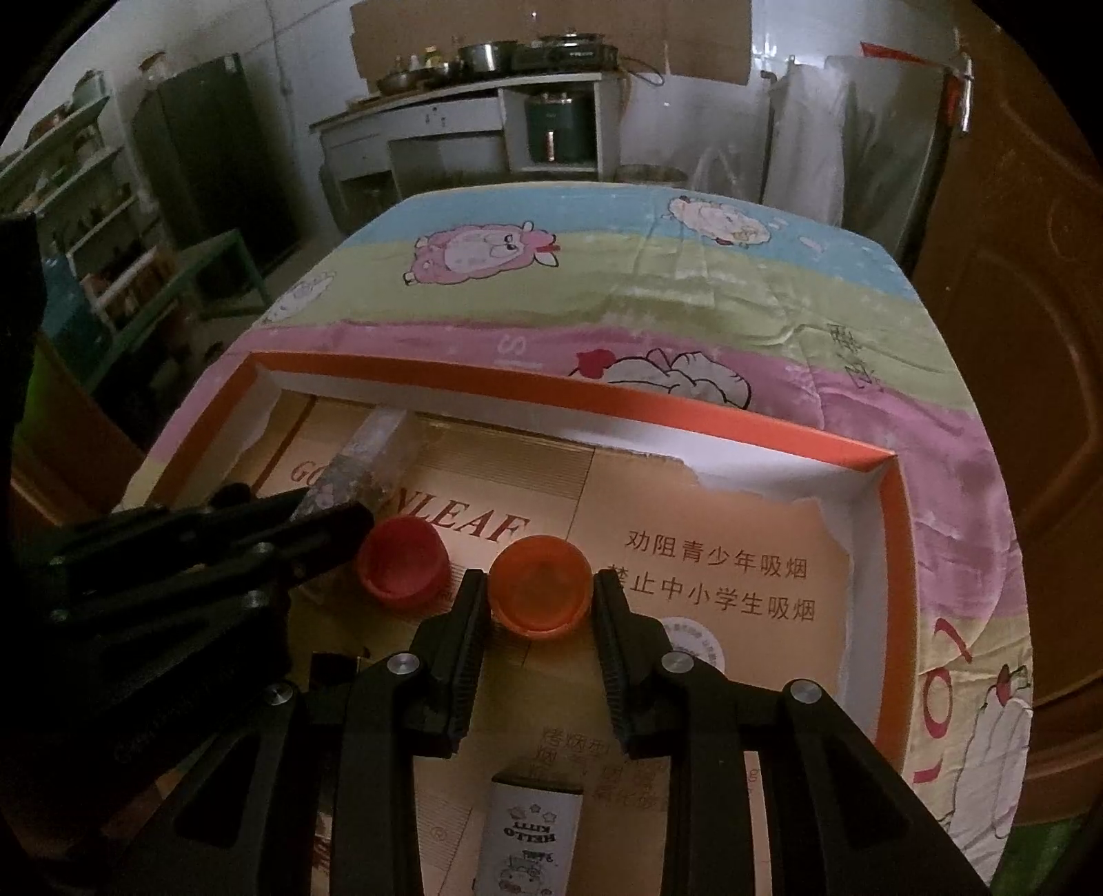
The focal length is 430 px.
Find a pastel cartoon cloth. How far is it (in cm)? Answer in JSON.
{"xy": [783, 316], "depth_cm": 20.9}
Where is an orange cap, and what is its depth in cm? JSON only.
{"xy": [542, 579], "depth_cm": 11.8}
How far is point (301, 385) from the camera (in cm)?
19.3
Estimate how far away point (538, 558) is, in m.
0.12
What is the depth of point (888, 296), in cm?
22.6
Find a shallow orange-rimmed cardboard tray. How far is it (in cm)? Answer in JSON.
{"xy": [764, 536], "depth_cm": 13.1}
